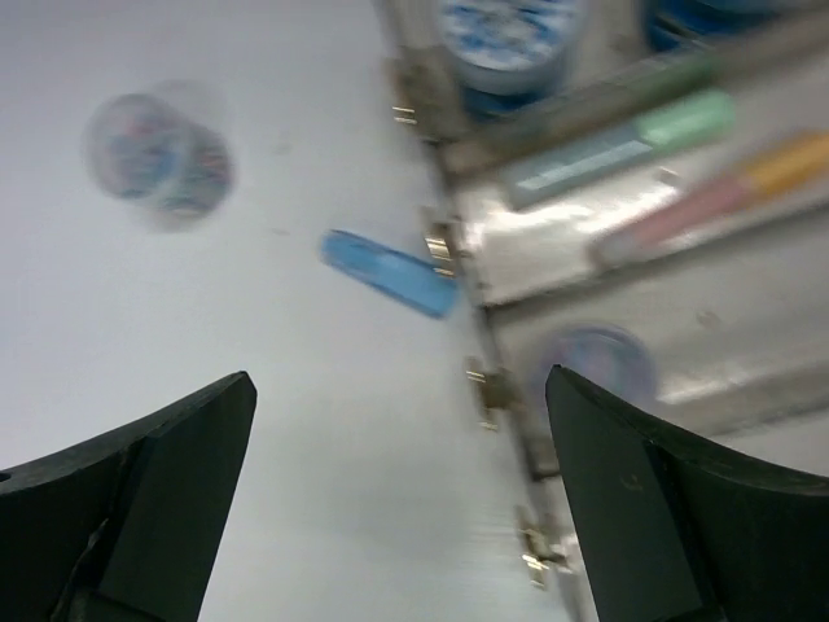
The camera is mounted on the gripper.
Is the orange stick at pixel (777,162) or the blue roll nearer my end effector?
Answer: blue roll
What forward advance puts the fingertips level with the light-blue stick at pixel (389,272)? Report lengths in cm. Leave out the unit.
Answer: 12.1
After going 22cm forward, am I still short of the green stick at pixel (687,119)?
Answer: no
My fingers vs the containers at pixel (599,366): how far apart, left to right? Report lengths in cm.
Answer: 8.7 to the right
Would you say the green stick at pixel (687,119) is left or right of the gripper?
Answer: right
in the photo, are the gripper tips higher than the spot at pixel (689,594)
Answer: yes
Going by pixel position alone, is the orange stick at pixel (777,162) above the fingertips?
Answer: yes
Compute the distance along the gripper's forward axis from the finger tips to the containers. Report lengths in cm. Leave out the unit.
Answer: 4.7
